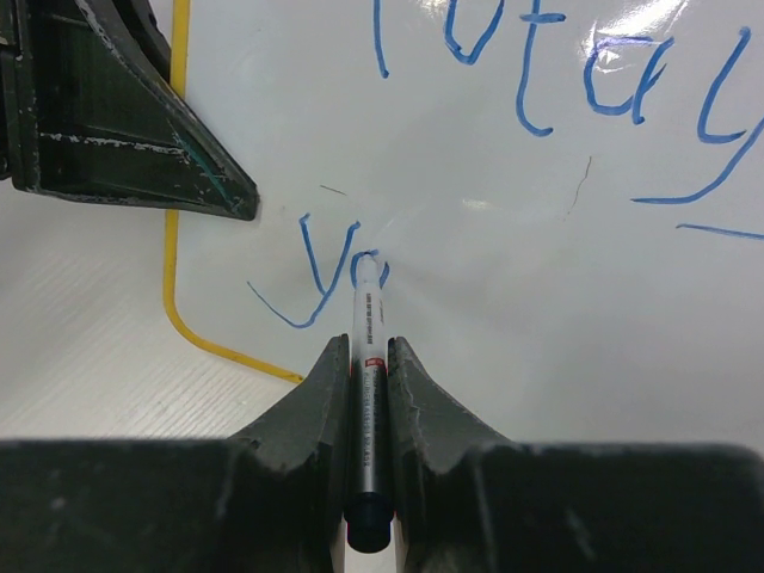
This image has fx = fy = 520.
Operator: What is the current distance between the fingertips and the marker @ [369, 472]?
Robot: I'd put it at 2.2 in.
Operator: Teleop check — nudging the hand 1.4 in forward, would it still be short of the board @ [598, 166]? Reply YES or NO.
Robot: YES
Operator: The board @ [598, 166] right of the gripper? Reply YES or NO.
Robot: YES
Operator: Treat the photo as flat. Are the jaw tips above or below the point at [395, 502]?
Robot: The jaw tips appear above the point at [395, 502] in the photo.
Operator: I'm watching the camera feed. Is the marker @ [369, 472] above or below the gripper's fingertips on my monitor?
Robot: The marker @ [369, 472] appears below the gripper's fingertips in the camera image.
